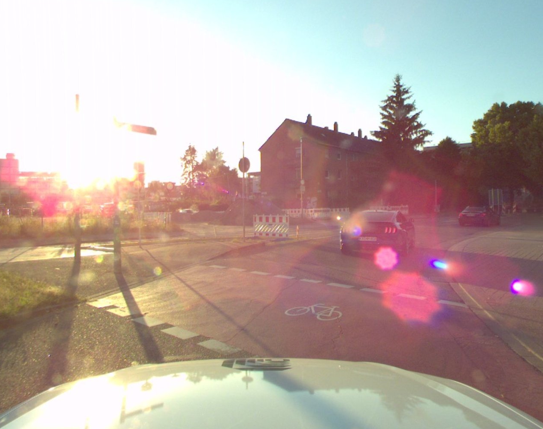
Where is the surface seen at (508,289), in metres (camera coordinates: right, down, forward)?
(4.23, 1.32, 7.78)

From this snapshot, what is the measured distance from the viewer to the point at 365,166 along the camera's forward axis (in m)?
59.9

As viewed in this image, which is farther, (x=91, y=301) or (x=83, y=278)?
(x=83, y=278)

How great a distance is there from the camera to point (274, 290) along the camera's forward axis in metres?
7.65

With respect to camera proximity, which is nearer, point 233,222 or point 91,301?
point 91,301

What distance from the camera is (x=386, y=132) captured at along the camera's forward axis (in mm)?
56188

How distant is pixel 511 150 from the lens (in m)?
64.1

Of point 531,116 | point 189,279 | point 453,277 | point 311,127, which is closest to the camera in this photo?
point 189,279

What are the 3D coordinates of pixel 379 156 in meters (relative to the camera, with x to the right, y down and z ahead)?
(15.15, -8.19, 59.91)

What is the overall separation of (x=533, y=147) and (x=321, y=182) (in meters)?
23.4

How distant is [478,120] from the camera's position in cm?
7358

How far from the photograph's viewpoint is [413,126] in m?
55.2

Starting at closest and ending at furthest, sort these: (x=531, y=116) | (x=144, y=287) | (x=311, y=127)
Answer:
(x=144, y=287) → (x=311, y=127) → (x=531, y=116)

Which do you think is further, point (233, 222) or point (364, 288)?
point (233, 222)

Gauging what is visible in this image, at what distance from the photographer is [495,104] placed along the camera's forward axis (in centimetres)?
7183

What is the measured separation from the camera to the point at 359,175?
63432 millimetres

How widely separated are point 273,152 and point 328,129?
11920mm

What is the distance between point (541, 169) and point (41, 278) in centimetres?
4440

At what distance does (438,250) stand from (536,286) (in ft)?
20.4

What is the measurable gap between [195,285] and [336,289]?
268 centimetres

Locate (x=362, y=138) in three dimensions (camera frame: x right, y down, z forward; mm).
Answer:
(15986, -13284, 74147)

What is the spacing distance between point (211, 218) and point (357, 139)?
34.9 meters

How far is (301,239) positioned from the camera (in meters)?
18.0
